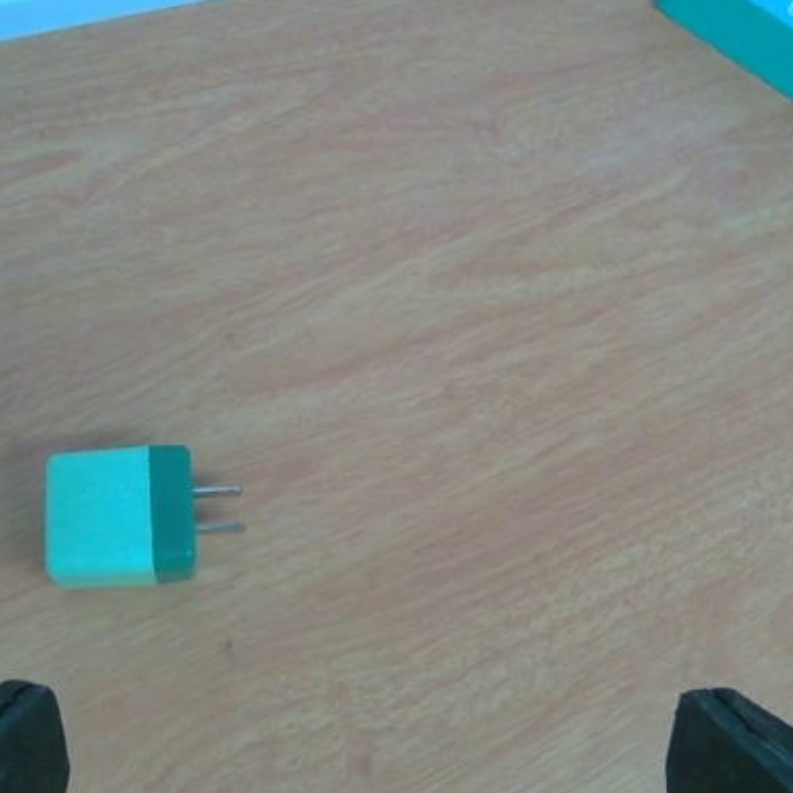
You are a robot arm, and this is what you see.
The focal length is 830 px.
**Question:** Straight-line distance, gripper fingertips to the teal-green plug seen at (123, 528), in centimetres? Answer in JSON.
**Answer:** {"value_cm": 17.3}

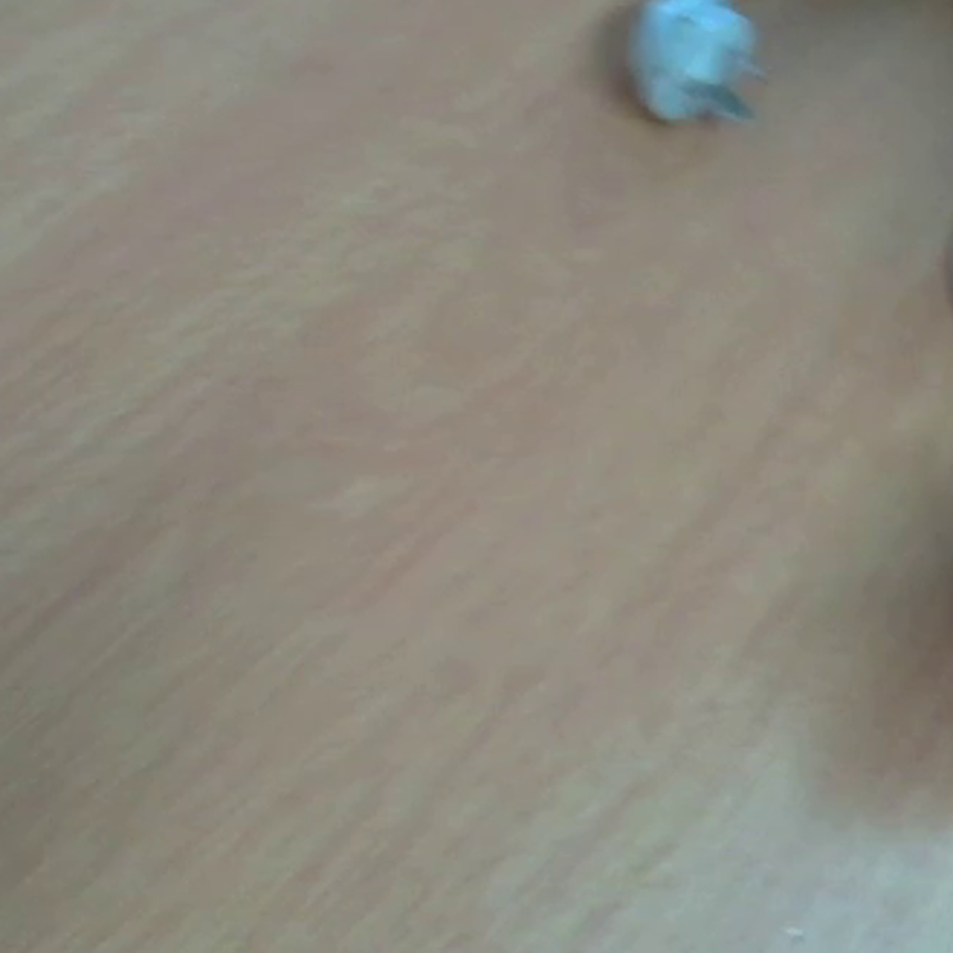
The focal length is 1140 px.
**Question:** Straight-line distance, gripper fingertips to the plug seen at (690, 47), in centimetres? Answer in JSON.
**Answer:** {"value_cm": 30.0}

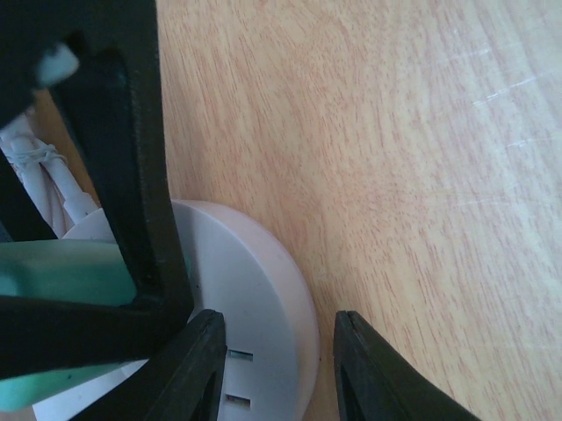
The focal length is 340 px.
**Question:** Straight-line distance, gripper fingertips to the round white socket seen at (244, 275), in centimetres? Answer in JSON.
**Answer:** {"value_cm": 1.8}

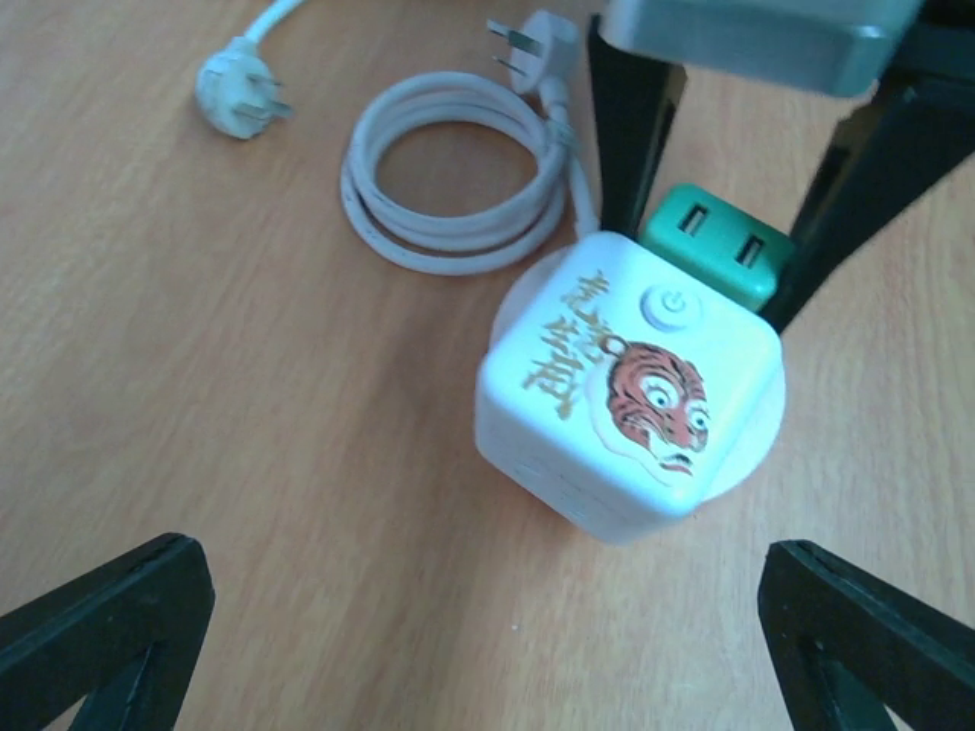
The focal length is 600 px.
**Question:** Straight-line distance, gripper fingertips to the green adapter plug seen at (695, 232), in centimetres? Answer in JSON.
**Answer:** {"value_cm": 11.6}

